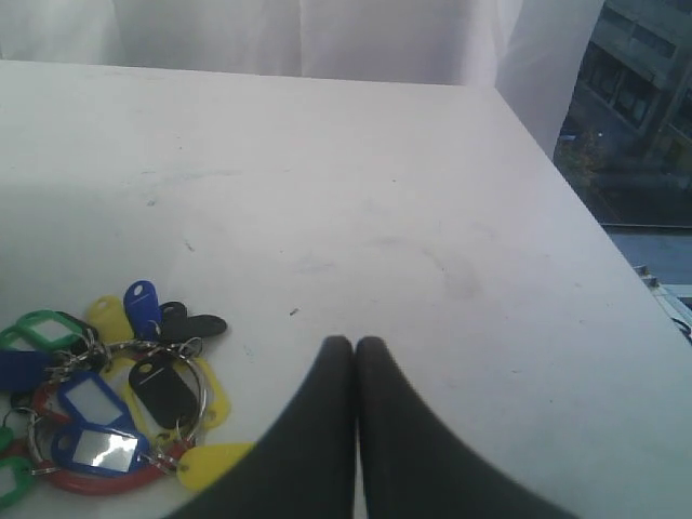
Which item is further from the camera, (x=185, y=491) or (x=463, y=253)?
(x=463, y=253)

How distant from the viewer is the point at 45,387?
0.942ft

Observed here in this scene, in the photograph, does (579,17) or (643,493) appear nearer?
(643,493)

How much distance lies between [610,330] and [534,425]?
0.11m

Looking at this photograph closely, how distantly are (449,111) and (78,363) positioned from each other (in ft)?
1.71

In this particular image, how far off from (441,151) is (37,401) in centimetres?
43.8

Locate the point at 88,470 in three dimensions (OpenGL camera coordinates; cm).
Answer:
(-12.2, -11.2, -25.6)

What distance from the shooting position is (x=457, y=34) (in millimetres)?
773

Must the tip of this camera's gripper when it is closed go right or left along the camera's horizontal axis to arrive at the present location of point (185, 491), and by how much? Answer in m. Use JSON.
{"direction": "left", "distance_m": 0.078}

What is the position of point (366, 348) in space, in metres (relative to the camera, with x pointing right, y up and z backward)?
(0.004, -0.023, -0.110)

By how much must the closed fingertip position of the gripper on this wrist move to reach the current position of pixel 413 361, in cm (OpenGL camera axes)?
(4.1, -4.5, -21.4)

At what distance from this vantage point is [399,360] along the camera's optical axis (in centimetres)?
33.4

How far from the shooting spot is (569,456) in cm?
28.8

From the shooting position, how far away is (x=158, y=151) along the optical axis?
1.737ft

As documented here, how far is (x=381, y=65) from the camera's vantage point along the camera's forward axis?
2.603 ft

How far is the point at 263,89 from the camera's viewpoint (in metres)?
0.69

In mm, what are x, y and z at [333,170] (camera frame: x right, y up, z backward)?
(-11, 65, -527)

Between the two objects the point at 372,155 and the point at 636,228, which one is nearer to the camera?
the point at 372,155

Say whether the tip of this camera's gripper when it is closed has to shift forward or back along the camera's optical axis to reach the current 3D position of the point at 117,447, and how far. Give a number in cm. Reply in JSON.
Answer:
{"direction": "forward", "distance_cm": 14.5}

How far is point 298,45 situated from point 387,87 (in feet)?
0.48

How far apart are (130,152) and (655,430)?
0.48 metres

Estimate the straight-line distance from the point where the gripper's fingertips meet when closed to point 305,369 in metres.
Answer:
0.21

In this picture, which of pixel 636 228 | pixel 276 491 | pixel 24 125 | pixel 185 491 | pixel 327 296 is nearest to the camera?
pixel 276 491

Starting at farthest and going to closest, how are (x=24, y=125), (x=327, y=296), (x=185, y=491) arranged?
(x=24, y=125) → (x=327, y=296) → (x=185, y=491)

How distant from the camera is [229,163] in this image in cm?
52.0

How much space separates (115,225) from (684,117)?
7.874 ft

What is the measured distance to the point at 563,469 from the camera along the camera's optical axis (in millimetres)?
282
